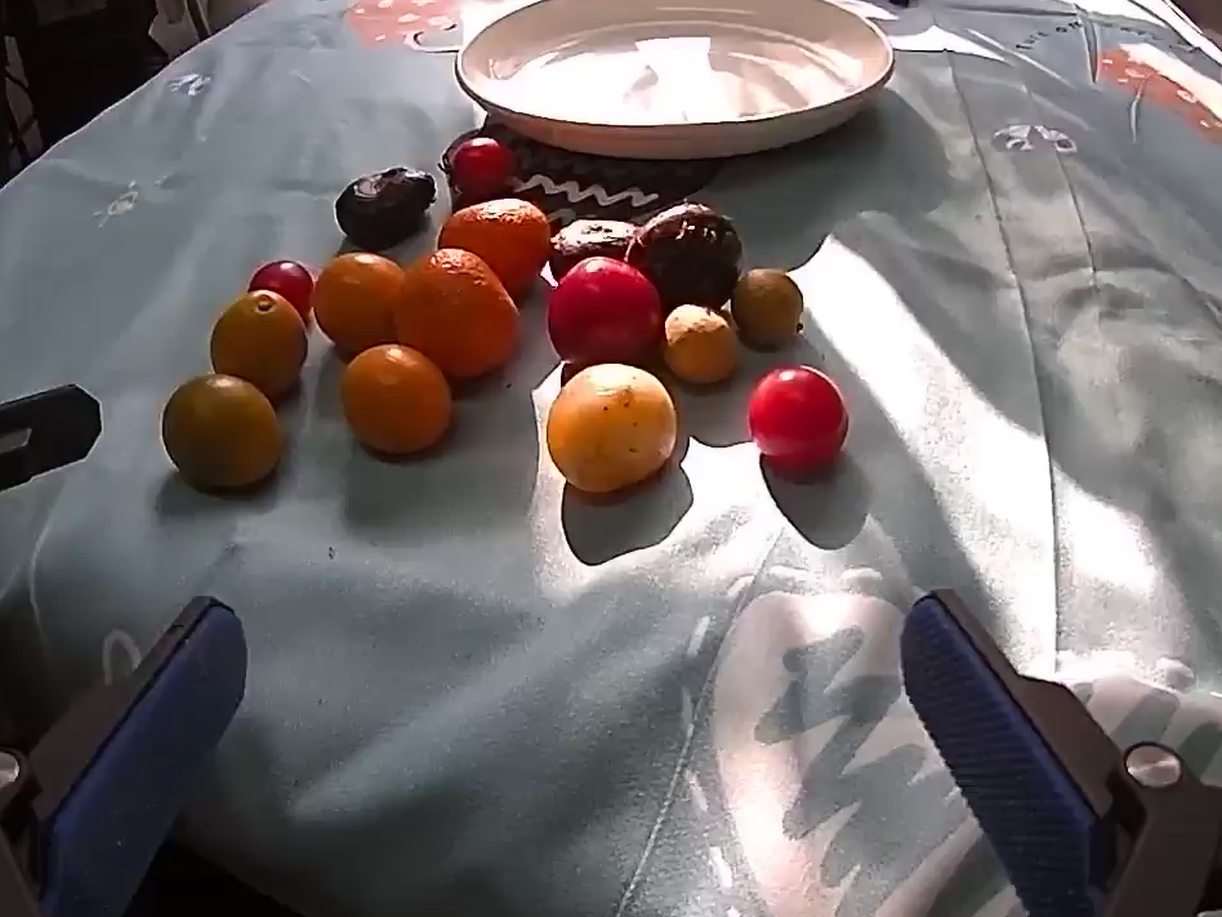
Input: If the image is cropped to the columns between its left edge and the red tomato at (797, 414)'s center, is the big orange at (454, 310)'s center inside the crop? Answer in JSON.
Output: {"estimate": "yes"}
Input: Cutting the print down the middle and keeping only the left piece, would you still have most of the red tomato at (797, 414)? Answer in JSON.
Output: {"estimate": "no"}
